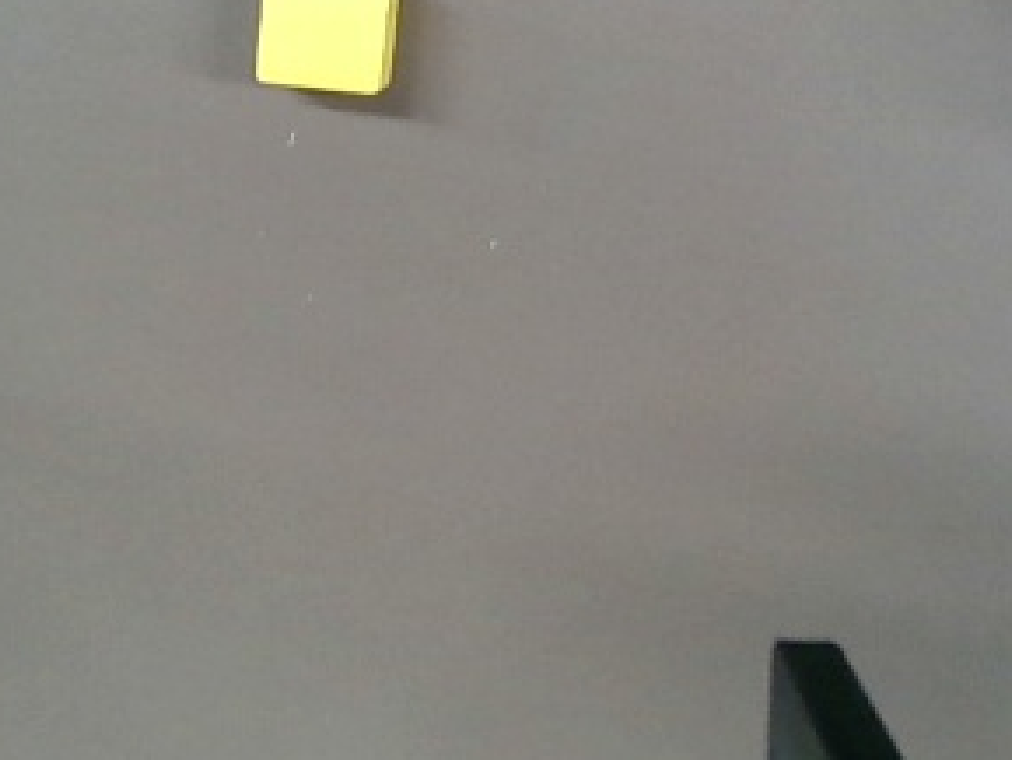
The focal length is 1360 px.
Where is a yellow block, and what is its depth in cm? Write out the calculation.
Location: (330, 15)
Opposite edges: (260, 19), (392, 32)
Size in pixels = √((392 - 260)² + (32 - 19)²) = 133 px
Physical size ≈ 5.2 cm
Depth = focal length · physical size / size in pixels = 1360 · 5.2 / 133 = 53.2 cm
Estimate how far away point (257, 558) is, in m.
0.615
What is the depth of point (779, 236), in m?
0.589
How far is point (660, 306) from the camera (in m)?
0.594
